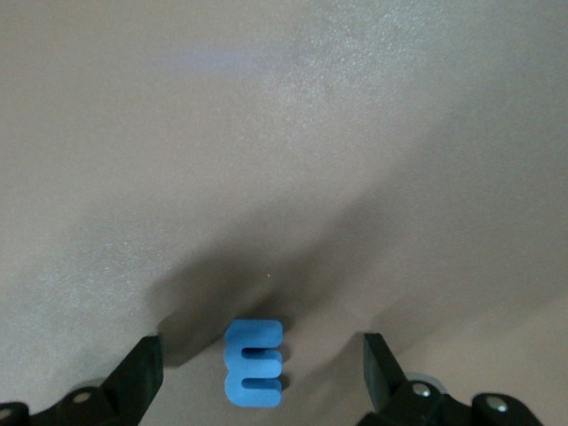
Would you mind estimating how wide the blue E-shaped letter at pixel [255, 362] is? -> about 0.024 m
What size is the blue E-shaped letter at pixel [255, 362] along its longest edge? -> about 0.038 m
